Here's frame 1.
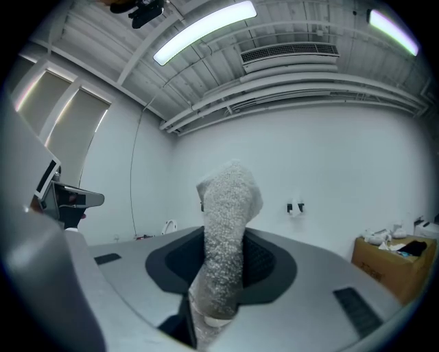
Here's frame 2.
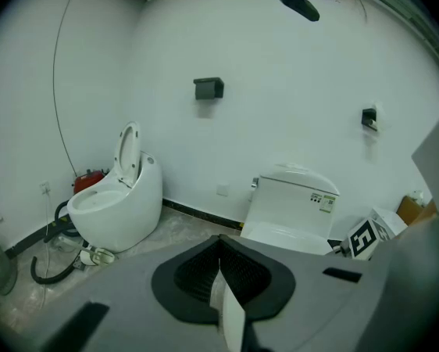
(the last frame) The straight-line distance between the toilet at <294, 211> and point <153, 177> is three feet.
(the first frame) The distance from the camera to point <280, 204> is four feet.
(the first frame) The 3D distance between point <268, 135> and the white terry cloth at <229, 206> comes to five feet.
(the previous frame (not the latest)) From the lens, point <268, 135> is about five feet away.
